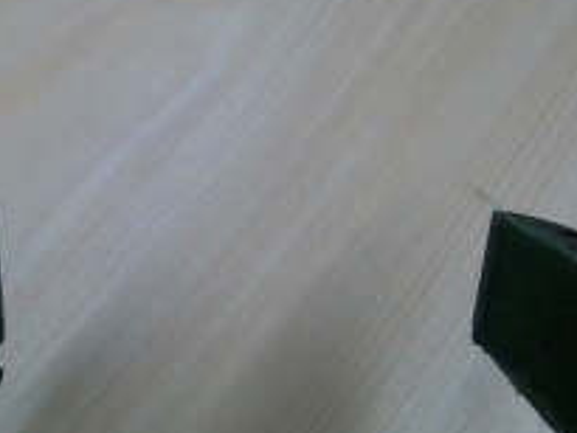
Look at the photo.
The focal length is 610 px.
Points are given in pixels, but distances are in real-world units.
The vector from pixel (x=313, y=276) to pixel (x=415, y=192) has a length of 3 centimetres.
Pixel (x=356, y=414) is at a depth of 13 centimetres.
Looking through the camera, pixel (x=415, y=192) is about 15 centimetres away.
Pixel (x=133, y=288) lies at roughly 13 centimetres from the camera.
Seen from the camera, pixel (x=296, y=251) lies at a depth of 14 centimetres.
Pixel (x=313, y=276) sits 14 centimetres from the camera.
